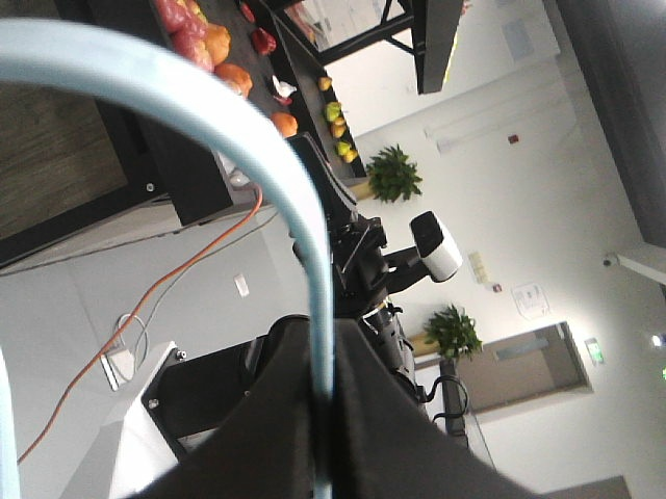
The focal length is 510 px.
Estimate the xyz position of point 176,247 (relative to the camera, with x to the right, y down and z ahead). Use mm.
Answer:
(-627, 81, 2268)

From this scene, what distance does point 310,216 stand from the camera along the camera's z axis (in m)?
0.08

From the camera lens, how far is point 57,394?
1369mm

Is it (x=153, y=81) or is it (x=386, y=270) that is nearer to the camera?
(x=153, y=81)

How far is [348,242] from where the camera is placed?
39.1cm

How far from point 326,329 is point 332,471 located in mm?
30

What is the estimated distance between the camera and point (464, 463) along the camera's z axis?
66mm

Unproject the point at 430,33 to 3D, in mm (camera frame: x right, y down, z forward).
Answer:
(375, -659, 1731)

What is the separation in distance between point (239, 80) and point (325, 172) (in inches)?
30.64

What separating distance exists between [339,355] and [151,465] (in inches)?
17.87

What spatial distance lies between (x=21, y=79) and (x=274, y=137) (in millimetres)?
31

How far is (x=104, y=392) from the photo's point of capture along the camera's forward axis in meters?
1.53

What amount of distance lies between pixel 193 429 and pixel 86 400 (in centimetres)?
110.9

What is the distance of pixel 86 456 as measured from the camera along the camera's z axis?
0.47m

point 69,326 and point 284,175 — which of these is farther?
point 69,326

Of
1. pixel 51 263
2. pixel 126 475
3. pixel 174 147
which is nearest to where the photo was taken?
pixel 126 475

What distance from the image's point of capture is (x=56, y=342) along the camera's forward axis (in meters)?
1.42

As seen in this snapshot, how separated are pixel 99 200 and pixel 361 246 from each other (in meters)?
0.68

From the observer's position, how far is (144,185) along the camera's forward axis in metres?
0.92

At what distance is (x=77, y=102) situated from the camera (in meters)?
0.93

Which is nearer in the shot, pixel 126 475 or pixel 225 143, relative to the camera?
pixel 225 143

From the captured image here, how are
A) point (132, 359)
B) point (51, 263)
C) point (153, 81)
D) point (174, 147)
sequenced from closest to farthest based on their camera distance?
point (153, 81), point (174, 147), point (51, 263), point (132, 359)

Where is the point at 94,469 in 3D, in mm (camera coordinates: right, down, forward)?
(-196, 210, 455)
